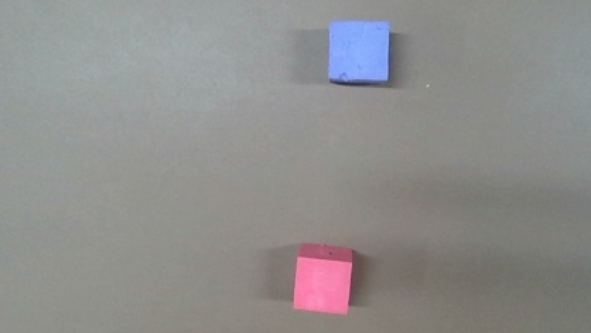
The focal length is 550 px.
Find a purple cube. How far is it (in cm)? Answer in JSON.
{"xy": [359, 43], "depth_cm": 55.7}
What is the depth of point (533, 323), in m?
0.65
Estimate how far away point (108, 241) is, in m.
0.66
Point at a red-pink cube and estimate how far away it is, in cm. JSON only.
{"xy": [325, 265], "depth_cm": 59.3}
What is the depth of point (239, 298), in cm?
65.9
